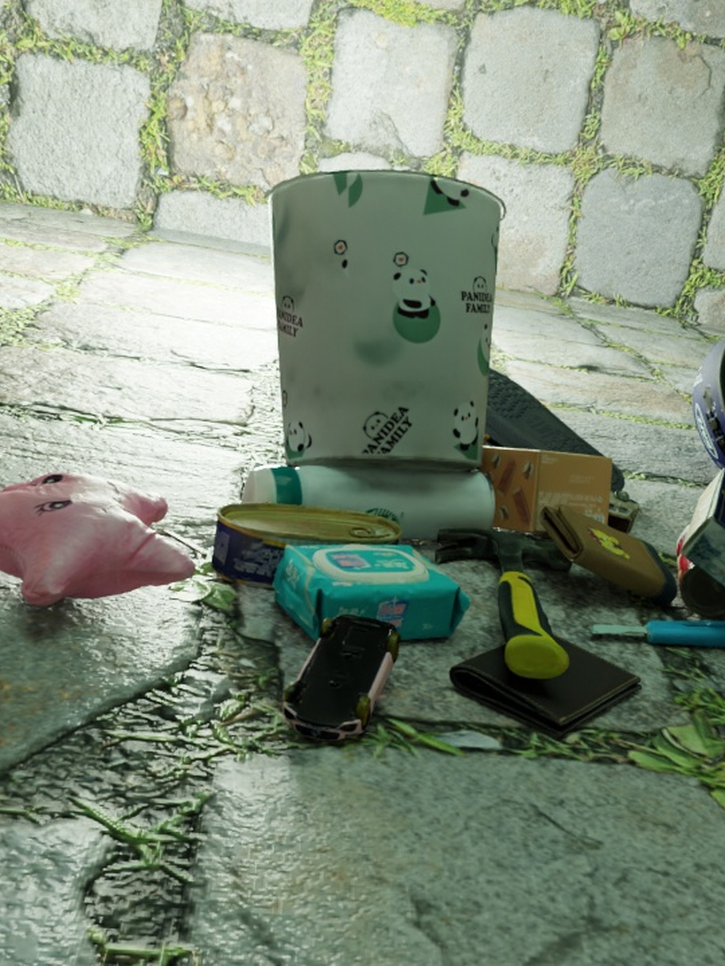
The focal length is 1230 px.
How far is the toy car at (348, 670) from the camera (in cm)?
79.8
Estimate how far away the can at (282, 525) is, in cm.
98.8
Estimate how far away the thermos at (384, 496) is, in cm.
110.0
